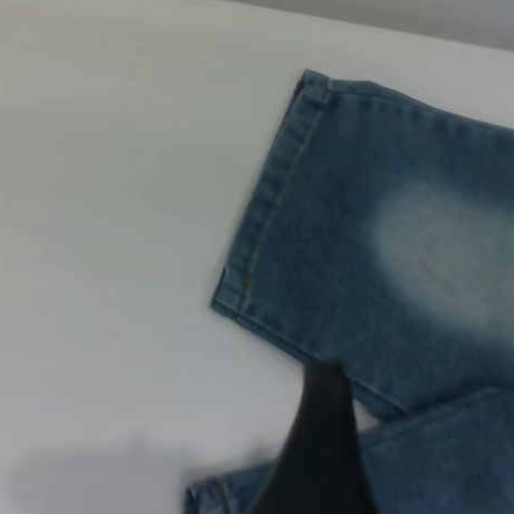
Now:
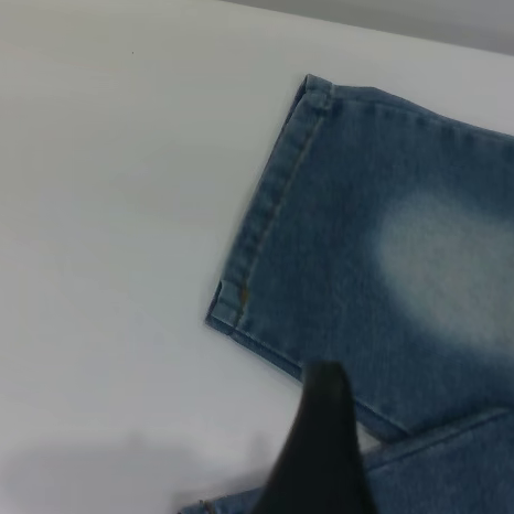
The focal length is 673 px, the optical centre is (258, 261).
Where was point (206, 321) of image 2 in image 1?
[211, 306]
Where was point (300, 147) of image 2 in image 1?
[299, 139]
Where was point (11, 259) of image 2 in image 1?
[22, 248]
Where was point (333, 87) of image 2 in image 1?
[331, 81]
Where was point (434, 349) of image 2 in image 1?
[429, 331]
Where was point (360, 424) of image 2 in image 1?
[358, 403]
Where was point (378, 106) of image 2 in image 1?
[374, 99]
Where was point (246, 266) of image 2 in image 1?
[249, 253]
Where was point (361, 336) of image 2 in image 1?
[359, 320]
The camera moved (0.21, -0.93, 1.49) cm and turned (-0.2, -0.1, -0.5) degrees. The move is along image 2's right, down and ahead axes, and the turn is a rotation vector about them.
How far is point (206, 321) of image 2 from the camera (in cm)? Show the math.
In image 1: (211, 306)
Lens distortion: small
Without the rotation = (211, 306) rotated by (0.2, 0.1, 0.5) degrees = (212, 303)
Shift in y = 303 - 321 = -18 px
Pixels from centre = 303 - 261 = 42 px
Depth = (focal length * move down - pixels from centre * move ahead) / shift = (673 * (-0.93) - 42 * 1.49) / (-18) = (-625.89 - 62.58) / (-18) = -688.47 / (-18) = 38.2 cm
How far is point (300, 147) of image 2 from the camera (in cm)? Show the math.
In image 1: (299, 139)
Lens distortion: small
Without the rotation = (299, 139) rotated by (0.2, 0.1, 0.5) degrees = (301, 137)
Shift in y = 137 - 147 = -10 px
Pixels from centre = 137 - 261 = -124 px
Depth = (focal length * move down - pixels from centre * move ahead) / shift = (673 * (-0.93) - (-124) * 1.49) / (-10) = (-625.89 - (-184.76)) / (-10) = -441.13 / (-10) = 44.1 cm
